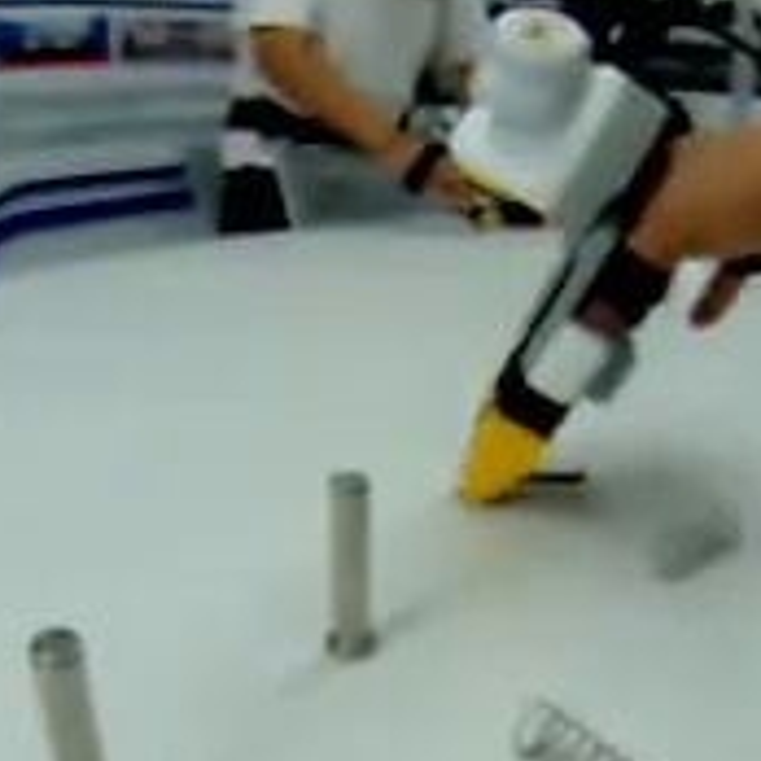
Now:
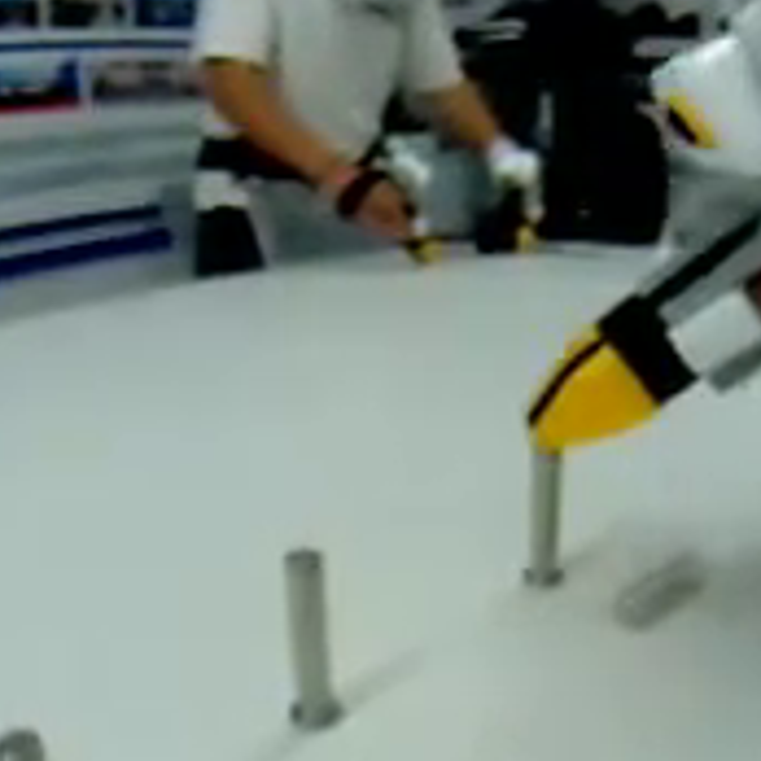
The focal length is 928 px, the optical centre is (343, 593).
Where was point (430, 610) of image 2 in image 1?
[465, 551]
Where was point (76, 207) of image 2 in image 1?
[101, 164]
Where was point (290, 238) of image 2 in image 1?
[319, 200]
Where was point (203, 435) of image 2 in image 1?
[230, 378]
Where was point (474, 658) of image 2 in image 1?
[510, 598]
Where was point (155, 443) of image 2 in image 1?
[182, 385]
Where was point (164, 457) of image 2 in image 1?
[191, 397]
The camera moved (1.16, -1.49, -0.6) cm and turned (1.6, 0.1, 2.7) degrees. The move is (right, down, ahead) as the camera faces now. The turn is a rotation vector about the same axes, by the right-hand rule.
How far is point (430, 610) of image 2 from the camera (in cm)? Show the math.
In image 1: (465, 551)
Lens distortion: small
Corrected for the turn = (465, 551) rotated by (-1.6, -0.1, -2.7) degrees = (462, 571)
Parallax in y = 571 − 610 = -39 px
Pixels from centre = 571 − 593 = -22 px
Depth = (focal length × move down − pixels from centre × move ahead) ÷ parallax = (928 × (-1.49) − (-22) × (-0.6)) ÷ (-39) = (-1382.72 − 13.2) ÷ (-39) = -1395.92 ÷ (-39) = 35.8 cm
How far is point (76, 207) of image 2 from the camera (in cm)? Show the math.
In image 1: (101, 164)
Lens distortion: too large to triangulate
Depth by eye ≈ 234.8 cm
